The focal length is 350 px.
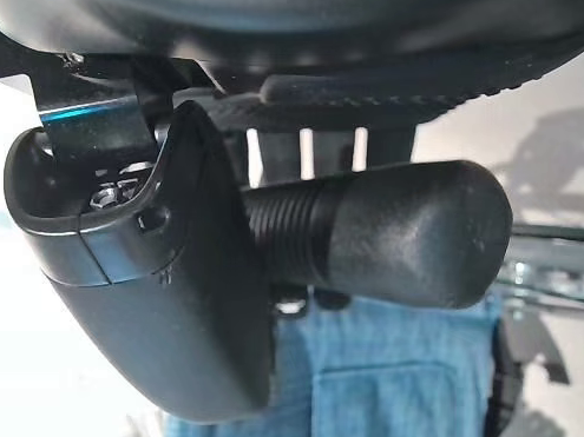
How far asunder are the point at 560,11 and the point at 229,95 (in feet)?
0.175

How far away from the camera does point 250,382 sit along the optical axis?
0.075 m

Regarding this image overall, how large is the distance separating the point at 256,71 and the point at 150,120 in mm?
18

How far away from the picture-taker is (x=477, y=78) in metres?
0.062

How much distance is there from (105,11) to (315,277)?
0.066 m

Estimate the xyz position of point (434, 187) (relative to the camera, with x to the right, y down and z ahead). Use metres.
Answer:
(0.030, -0.006, 0.076)

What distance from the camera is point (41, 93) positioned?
0.052 m

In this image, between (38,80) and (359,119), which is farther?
(359,119)

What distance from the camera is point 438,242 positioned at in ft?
0.239

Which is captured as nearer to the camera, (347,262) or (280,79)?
(280,79)

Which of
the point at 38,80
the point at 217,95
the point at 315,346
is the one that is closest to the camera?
the point at 38,80

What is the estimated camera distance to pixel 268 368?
0.267ft

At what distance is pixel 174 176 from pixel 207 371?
0.038 metres

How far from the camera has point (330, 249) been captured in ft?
0.278

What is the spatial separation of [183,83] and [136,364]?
1.99 inches

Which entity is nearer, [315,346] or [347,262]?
[347,262]

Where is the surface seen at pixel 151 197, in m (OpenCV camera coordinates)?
(-0.020, -0.003, 0.051)

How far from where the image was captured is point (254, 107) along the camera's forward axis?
0.074 metres

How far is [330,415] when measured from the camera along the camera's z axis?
212 millimetres

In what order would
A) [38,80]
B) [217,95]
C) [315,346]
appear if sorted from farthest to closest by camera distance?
1. [315,346]
2. [217,95]
3. [38,80]

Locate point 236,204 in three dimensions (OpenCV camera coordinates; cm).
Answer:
(-1.1, -0.3, 6.9)

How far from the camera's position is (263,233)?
0.097 meters
